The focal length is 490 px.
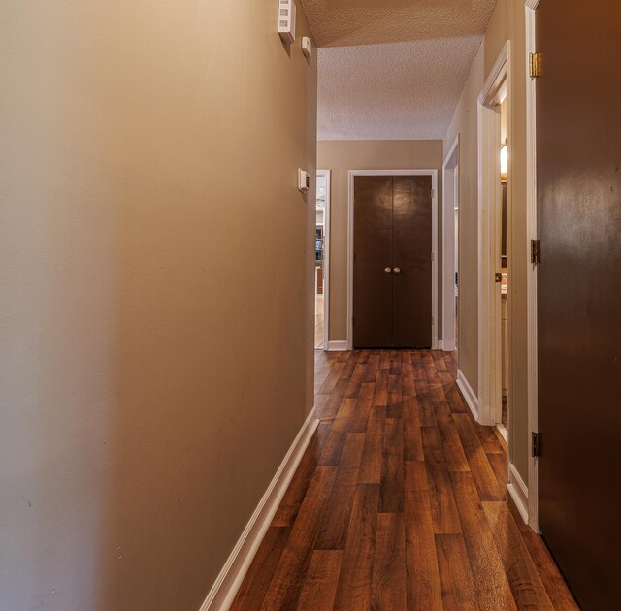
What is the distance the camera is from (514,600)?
56.2 inches

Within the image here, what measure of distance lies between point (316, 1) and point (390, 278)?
3592 mm

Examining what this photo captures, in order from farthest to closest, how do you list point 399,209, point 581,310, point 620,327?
1. point 399,209
2. point 581,310
3. point 620,327

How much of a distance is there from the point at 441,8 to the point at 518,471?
8.00 ft

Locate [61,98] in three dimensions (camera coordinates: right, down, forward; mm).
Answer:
(-354, -294, 696)

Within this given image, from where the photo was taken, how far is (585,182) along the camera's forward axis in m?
1.34

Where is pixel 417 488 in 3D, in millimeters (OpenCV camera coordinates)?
(482, 822, 2199)

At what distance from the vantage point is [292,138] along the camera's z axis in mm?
2363

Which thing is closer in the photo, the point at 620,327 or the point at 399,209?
the point at 620,327

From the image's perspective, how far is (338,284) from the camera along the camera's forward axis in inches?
230

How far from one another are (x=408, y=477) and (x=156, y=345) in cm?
170

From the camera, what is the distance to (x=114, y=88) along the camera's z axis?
824mm

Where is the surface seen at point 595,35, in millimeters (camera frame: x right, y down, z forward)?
(744, -706, 1279)

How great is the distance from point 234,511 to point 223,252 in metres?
0.79

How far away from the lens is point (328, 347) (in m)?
5.85

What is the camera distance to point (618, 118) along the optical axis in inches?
45.5

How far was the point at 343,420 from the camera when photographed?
3.20 meters

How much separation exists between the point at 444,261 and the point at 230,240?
467 centimetres

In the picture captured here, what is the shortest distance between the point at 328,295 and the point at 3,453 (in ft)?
17.3

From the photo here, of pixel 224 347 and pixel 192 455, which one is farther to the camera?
pixel 224 347

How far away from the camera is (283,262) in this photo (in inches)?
86.9

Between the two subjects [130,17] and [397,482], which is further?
[397,482]

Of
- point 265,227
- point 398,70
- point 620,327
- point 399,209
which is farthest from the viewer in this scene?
point 399,209
